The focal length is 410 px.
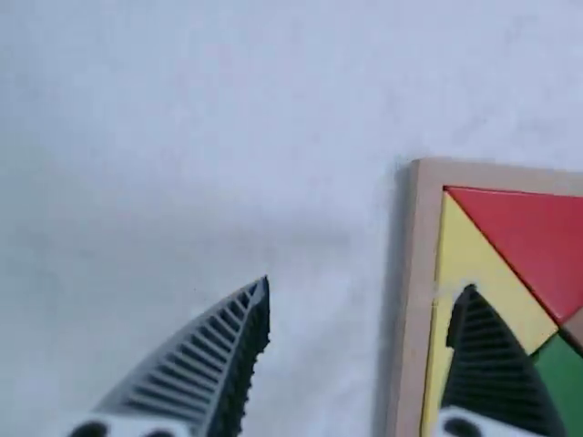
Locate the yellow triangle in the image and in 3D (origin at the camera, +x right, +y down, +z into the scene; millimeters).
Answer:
(474, 264), at (68, 18, 146)

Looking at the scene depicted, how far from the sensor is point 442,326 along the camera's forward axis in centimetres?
14.6

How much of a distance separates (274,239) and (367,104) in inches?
2.35

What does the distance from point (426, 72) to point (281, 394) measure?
0.421 feet

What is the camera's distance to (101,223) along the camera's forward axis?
0.14 metres

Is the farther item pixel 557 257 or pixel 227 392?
pixel 557 257

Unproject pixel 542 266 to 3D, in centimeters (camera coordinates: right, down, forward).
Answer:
(9.4, 1.9, 14.9)

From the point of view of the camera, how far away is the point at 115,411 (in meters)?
0.08

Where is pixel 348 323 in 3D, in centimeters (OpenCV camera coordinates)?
(2.4, 4.0, 15.1)

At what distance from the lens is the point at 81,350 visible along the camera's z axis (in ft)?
0.47

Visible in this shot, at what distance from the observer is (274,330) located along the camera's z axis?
0.15 m

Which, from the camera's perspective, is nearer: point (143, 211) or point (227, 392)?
point (227, 392)

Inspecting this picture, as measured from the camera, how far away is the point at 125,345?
145mm

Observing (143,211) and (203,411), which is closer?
(203,411)

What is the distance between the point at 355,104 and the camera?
0.493 ft

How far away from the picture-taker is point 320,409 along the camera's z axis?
15.1 centimetres

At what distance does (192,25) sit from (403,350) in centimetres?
13.6
